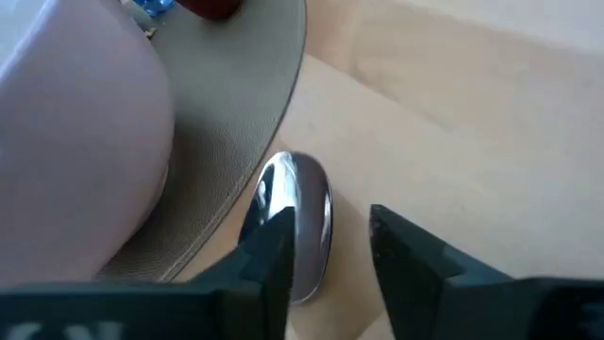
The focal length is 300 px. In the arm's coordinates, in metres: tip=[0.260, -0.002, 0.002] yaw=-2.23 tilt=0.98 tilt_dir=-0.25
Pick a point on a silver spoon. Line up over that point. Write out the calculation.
Silver spoon: at (293, 185)
Where the gripper would land: (331, 221)
Offset right in the picture ≈ -0.010 m
Offset up in the picture ≈ 0.013 m
Picture right, in the arm's axes = (cos(yaw), sin(yaw)) = (cos(-2.23), sin(-2.23)) = (-0.612, -0.790)
Picture up, in the arm's axes = (-sin(yaw), cos(yaw)) = (0.790, -0.612)
Move = offset right · picture right + offset up · picture up = -0.010 · (-0.612, -0.790) + 0.013 · (0.790, -0.612) = (0.016, 0.000) m
Goal = tip + move = (0.260, -0.002) + (0.016, 0.000) = (0.276, -0.002) m
Length of the move = √(0.016² + 0.000²) = 0.016 m
Already lined up (within 0.02 m)? 0.016 < 0.02, so yes
